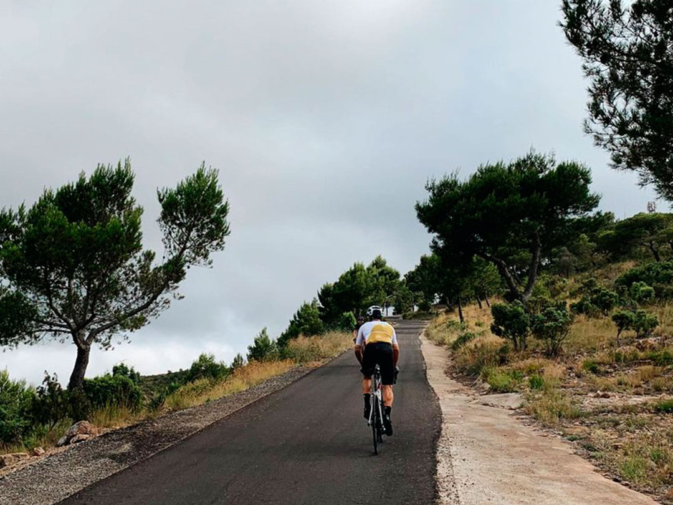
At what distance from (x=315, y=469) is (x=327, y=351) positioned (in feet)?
80.2

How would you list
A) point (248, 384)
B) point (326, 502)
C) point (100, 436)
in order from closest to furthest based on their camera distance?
point (326, 502) → point (100, 436) → point (248, 384)

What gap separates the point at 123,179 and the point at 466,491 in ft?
74.0

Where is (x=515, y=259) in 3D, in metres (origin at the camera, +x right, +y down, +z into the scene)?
(19.37, 0.71, 56.53)

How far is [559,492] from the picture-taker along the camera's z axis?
5.82 meters

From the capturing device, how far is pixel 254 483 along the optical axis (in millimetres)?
6094

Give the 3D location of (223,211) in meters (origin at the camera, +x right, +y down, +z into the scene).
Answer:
(-5.35, -1.96, 24.73)

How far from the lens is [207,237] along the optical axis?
968 inches

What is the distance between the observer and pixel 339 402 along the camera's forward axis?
13.0 m

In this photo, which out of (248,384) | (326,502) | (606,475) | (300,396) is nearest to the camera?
(326,502)

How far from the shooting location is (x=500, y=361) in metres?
18.3

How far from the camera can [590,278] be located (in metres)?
38.4

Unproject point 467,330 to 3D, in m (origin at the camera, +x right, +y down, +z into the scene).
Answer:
(9.10, 5.41, 36.44)

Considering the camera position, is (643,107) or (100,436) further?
(643,107)

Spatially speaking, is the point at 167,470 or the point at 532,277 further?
the point at 532,277

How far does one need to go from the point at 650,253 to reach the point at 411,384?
4510 centimetres

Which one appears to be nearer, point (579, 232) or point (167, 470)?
point (167, 470)

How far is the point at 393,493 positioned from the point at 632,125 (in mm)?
10762

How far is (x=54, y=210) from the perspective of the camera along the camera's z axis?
65.7 ft

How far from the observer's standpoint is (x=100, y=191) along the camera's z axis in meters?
23.5

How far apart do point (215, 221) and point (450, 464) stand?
64.0 ft

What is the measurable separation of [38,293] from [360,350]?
17.8 m

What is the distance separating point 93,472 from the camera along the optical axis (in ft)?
22.8
